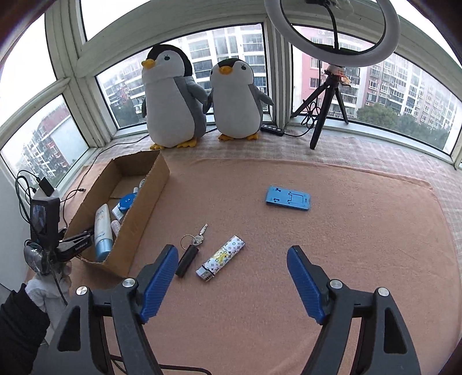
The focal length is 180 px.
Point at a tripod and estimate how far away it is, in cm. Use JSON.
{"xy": [326, 110], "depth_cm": 33.9}
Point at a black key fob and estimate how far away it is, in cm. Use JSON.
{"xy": [188, 260], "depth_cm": 24.6}
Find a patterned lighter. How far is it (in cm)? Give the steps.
Location: (221, 258)
Opposite edges: (200, 278), (240, 238)
Size in pixels = sqrt((240 - 200)^2 + (278 - 238)^2) = 57 px
Real size: about 8.2 cm
Depth = focal length * real size / size in pixels = 180 * 8.2 / 57 = 25.9 cm
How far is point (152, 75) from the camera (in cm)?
32.6
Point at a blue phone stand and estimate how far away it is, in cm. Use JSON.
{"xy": [288, 198], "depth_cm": 30.1}
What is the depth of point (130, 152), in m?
0.517
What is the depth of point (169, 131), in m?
0.430
